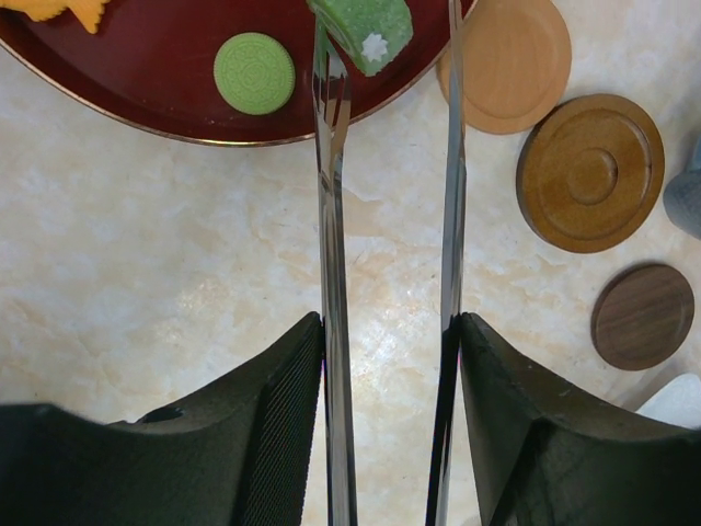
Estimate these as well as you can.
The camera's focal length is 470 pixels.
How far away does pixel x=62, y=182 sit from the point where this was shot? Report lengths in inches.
11.4 inches
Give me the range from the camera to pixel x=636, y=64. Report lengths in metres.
0.307 metres
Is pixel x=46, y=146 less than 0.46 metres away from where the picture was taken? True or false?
true
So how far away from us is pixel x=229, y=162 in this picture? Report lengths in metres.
0.297 metres
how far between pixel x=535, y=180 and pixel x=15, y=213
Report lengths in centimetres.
32.2 centimetres
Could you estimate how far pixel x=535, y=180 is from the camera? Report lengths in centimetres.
31.2 centimetres
